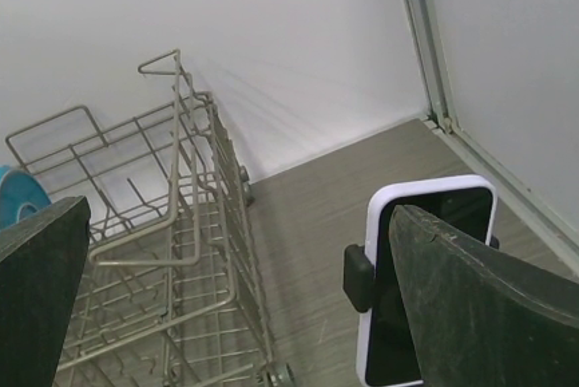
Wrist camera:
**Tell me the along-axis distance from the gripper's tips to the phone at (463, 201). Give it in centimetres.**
8.4 cm

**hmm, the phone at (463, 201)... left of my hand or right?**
right

